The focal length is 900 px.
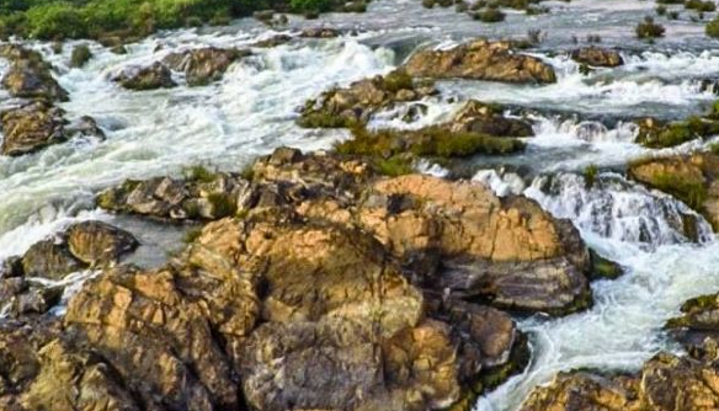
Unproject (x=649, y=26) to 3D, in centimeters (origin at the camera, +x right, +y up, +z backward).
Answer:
(1676, 1036, -5082)

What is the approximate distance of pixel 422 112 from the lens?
1374 inches

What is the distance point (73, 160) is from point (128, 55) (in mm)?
23953

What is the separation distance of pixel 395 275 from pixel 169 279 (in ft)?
15.2

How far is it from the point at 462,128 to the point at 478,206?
9.71m

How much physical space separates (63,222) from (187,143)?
9.23 meters

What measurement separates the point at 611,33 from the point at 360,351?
39.9 meters

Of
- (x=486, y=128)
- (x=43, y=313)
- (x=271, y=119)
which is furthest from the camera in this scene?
(x=271, y=119)

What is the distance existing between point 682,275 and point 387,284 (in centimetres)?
831

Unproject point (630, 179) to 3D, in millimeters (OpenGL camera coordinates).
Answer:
(7922, 788, -25956)

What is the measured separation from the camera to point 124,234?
2457cm

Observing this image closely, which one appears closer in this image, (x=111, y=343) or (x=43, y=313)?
(x=111, y=343)

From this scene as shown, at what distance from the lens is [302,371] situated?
17238 millimetres

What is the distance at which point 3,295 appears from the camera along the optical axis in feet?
71.2

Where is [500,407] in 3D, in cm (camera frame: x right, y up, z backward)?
(266, -376, -1708)

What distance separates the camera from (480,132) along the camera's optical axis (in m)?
31.1

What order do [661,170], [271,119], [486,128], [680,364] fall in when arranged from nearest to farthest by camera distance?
1. [680,364]
2. [661,170]
3. [486,128]
4. [271,119]

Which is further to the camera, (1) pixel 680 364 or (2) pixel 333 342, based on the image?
(2) pixel 333 342

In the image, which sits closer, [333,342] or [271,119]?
[333,342]

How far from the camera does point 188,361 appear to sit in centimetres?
1738

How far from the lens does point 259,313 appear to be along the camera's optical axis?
60.0ft

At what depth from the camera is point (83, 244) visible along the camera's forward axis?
23749 mm

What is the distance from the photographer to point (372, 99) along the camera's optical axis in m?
37.2
